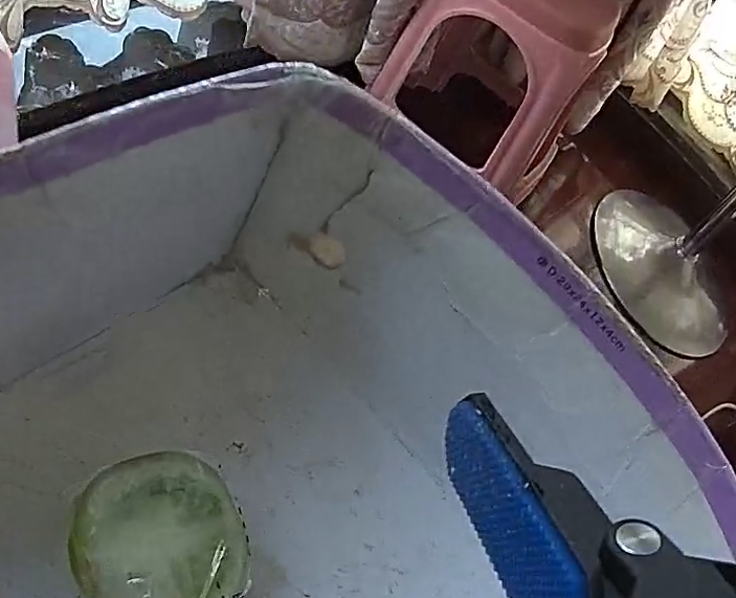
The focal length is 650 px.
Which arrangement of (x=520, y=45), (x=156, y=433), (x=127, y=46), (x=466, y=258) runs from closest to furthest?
1. (x=466, y=258)
2. (x=156, y=433)
3. (x=520, y=45)
4. (x=127, y=46)

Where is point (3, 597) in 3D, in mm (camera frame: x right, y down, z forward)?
(-118, 108, 179)

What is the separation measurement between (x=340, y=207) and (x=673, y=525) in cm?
16.7

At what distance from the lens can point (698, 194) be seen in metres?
1.471

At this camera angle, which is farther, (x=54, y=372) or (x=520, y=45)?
(x=520, y=45)

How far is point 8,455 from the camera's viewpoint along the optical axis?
0.205 m

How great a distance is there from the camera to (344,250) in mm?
245

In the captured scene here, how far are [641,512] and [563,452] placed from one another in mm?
37

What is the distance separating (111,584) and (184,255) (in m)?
0.132

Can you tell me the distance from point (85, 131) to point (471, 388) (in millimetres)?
160

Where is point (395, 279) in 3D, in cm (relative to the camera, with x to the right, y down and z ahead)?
(1.0, -0.7, 23.8)

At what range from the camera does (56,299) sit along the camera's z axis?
20.2 cm

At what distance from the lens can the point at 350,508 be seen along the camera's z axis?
0.249m

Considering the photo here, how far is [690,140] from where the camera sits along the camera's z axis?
148.8 cm

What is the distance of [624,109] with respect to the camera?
1480 mm

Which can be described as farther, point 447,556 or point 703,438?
point 447,556

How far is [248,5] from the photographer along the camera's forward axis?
1.030 meters

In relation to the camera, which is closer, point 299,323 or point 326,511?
point 326,511

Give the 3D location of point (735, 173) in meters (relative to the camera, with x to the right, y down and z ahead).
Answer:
(0.973, -0.287, 1.458)

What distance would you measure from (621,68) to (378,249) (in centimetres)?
126.7

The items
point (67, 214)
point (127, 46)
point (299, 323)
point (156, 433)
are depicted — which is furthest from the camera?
point (127, 46)

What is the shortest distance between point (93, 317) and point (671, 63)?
5.001 ft

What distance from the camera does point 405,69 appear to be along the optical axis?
1.031m
